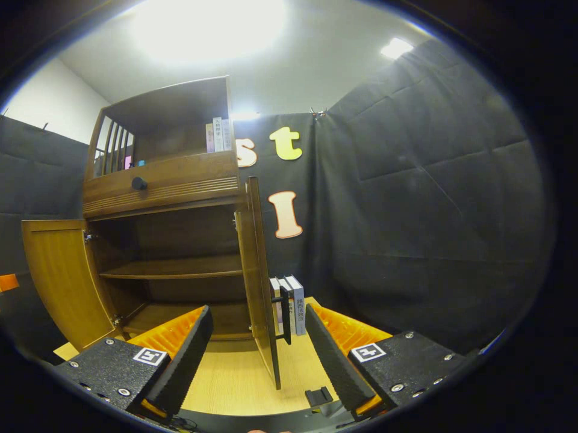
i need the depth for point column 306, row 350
49.8 cm
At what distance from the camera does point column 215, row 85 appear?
54.3 cm
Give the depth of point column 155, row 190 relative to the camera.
43.4 cm
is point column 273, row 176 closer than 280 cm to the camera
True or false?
true
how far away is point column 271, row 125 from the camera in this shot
128.9 cm
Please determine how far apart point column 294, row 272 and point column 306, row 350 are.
67.7 cm
